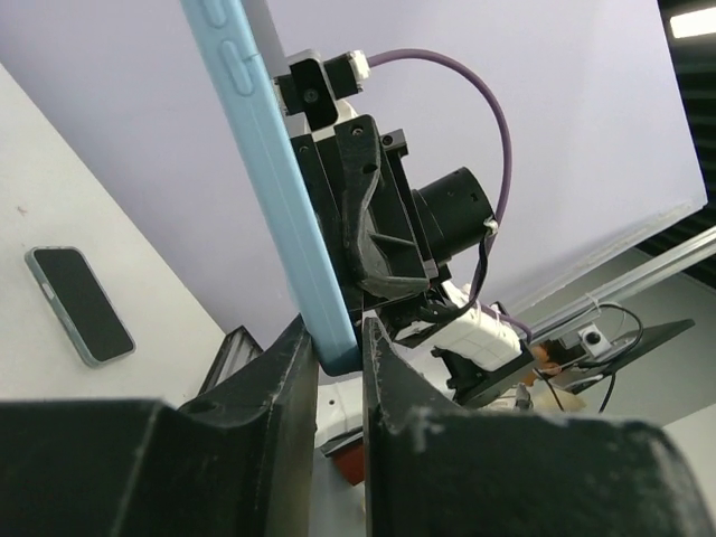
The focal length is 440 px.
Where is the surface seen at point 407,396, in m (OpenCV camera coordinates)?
(0.010, 0.023, 0.081)

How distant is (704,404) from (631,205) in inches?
84.24

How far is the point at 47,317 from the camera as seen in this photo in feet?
1.51

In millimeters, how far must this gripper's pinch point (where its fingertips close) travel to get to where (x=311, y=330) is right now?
27

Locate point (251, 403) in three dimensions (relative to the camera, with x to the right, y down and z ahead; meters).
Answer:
(-0.018, 0.023, 0.077)

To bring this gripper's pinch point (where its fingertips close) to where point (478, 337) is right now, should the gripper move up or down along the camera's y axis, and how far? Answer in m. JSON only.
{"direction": "down", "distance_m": 0.051}

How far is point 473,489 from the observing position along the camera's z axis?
3.1 cm

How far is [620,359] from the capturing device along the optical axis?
0.69 m

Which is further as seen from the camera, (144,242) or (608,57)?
(608,57)

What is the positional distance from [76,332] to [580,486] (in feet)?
1.78

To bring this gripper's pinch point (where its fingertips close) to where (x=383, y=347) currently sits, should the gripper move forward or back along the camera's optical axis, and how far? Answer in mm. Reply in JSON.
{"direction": "back", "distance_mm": 38}

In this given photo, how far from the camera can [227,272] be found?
795 millimetres

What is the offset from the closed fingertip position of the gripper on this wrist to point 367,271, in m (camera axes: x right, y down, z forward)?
(0.009, -0.018, 0.018)

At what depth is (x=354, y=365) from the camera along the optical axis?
5.05 inches

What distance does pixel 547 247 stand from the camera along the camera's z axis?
2.873ft

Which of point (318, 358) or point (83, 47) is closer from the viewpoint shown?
point (318, 358)

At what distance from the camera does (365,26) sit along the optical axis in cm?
68.3

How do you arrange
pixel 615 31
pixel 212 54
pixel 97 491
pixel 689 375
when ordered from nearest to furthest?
pixel 97 491
pixel 212 54
pixel 615 31
pixel 689 375

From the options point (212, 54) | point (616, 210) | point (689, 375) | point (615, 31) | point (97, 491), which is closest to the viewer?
point (97, 491)

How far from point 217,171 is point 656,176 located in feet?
2.71

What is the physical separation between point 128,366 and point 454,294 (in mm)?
396

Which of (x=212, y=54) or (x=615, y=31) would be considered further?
(x=615, y=31)

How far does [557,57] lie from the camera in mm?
741

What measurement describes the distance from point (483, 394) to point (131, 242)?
553 mm

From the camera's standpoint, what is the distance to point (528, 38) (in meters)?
0.72

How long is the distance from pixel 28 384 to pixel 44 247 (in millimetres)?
166

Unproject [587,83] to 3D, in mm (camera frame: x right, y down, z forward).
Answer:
(408, -334, 765)
